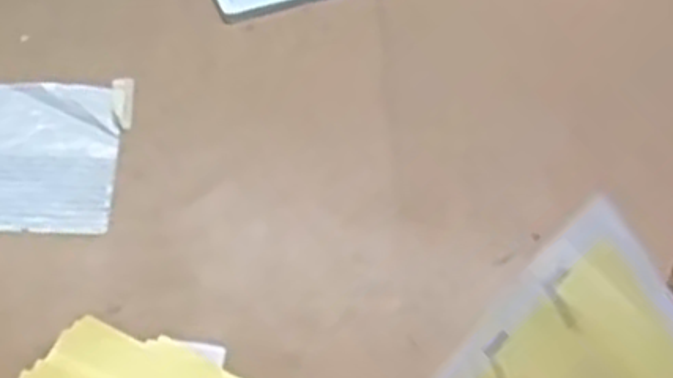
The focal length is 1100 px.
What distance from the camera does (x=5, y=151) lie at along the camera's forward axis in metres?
0.894

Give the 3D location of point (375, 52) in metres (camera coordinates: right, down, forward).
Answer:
(0.035, -0.123, 0.994)

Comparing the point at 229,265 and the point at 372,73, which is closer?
the point at 229,265

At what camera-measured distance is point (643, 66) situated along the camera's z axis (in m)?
0.996

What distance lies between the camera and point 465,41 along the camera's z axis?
1.005 metres

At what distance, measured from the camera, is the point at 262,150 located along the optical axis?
0.933m

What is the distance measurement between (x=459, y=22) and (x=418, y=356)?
0.343m

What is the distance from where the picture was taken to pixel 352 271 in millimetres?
869

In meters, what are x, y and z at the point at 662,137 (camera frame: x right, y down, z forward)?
(0.272, -0.044, 0.945)

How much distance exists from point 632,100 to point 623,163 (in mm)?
75

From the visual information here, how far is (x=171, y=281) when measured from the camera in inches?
33.34

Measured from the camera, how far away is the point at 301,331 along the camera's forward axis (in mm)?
831

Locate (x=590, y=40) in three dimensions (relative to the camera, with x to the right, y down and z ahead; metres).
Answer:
(0.227, -0.134, 1.003)

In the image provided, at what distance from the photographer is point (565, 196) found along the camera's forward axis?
2.973 feet

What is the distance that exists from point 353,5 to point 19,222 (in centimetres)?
37.1

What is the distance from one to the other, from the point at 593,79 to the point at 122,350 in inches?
18.62

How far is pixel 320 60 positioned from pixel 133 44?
6.69 inches

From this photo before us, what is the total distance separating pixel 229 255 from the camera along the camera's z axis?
87.1cm

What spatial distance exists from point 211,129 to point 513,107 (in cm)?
26.0

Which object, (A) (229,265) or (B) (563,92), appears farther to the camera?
(B) (563,92)
